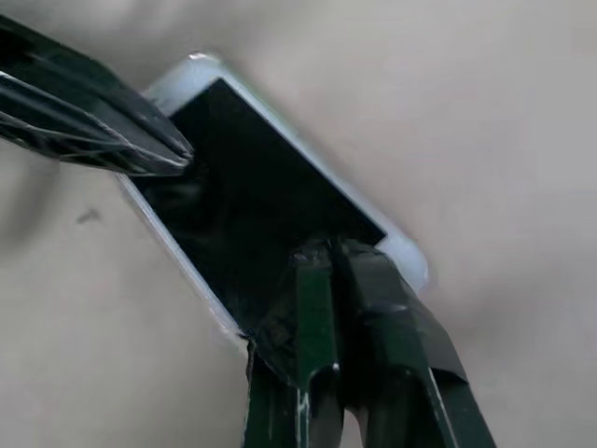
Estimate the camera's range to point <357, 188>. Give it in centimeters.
approx. 11.5 centimeters

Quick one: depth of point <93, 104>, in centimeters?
approx. 10.3 centimeters

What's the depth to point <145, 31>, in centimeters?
approx. 14.7 centimeters

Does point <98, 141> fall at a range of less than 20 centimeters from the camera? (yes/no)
yes

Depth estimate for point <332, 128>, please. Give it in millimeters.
approx. 124 millimeters

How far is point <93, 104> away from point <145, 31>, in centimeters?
approx. 6.2 centimeters

